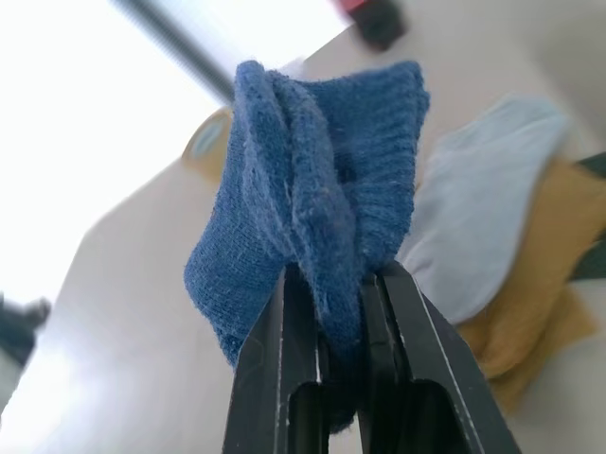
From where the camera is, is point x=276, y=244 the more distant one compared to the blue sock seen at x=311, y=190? yes
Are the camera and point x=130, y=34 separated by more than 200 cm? no
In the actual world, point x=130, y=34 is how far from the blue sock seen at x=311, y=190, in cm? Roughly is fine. 82 cm
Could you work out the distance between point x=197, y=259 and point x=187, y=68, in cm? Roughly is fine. 73 cm
